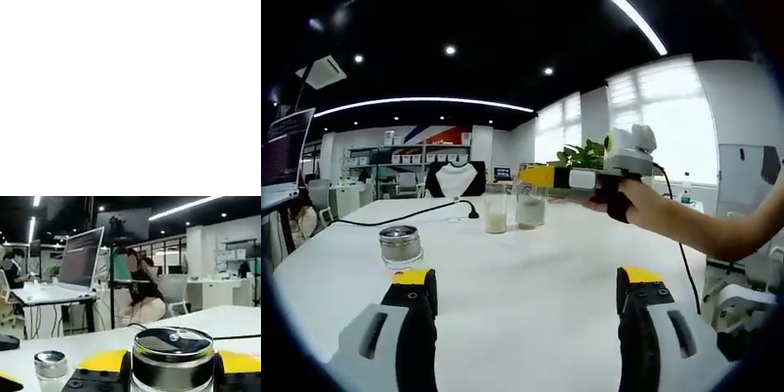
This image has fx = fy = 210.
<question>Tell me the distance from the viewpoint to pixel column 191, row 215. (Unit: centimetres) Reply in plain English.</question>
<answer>Close to 529.2 cm.</answer>
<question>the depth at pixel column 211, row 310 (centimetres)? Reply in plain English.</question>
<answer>Around 97.1 cm.</answer>
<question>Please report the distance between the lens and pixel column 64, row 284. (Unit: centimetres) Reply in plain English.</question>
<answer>Maybe 91.1 cm.</answer>
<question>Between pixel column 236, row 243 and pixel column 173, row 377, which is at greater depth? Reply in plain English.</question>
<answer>It's pixel column 236, row 243.</answer>
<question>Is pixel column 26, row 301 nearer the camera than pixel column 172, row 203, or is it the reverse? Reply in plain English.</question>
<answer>Going with pixel column 26, row 301.</answer>
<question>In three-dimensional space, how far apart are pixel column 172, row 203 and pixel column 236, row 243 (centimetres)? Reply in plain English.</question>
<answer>Best guess: 208.0 cm.</answer>
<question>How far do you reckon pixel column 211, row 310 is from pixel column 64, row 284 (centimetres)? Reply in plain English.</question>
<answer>Roughly 71.6 cm.</answer>
